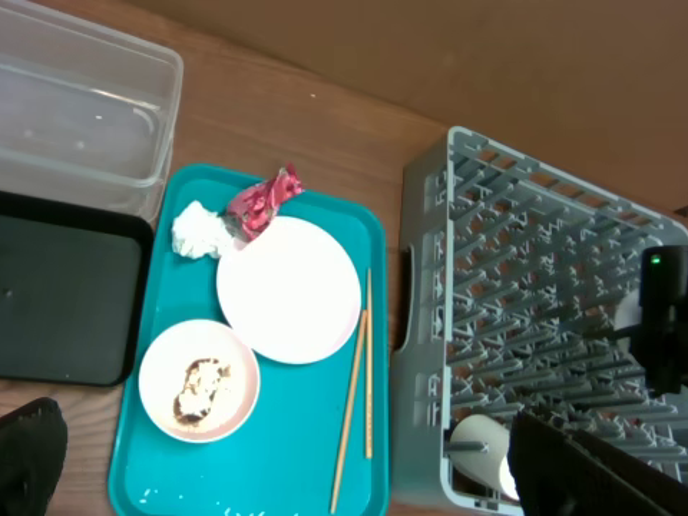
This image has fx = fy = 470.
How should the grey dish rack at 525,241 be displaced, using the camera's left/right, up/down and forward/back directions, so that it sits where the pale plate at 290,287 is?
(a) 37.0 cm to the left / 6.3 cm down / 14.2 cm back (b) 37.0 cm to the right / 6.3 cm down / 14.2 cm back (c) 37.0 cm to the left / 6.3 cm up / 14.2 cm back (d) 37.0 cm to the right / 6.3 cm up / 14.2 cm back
a
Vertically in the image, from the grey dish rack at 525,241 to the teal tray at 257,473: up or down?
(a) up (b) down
b
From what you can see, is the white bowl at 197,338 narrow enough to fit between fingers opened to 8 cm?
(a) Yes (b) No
b
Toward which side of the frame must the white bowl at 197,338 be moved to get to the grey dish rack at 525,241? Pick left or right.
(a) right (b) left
a
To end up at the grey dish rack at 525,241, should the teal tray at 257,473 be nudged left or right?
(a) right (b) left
a
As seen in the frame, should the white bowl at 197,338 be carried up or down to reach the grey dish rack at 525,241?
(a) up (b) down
a
